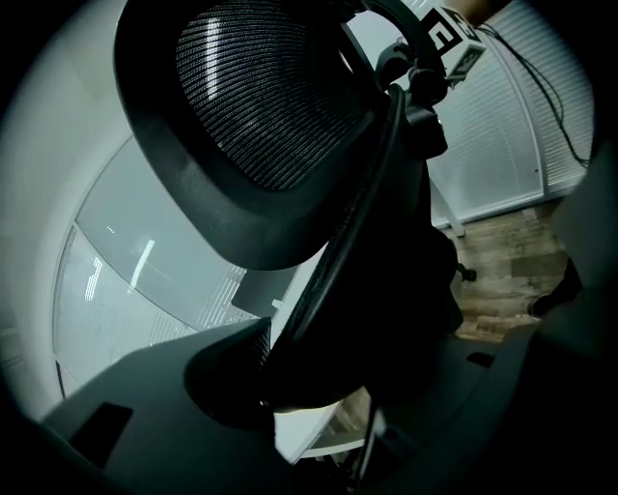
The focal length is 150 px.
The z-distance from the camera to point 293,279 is 0.823 m.
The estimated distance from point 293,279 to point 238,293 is 0.306 m.
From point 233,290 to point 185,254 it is 0.325 m.
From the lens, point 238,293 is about 0.708 m away.
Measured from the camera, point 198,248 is 0.675 m away.
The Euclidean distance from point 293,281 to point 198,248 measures 0.558 m.
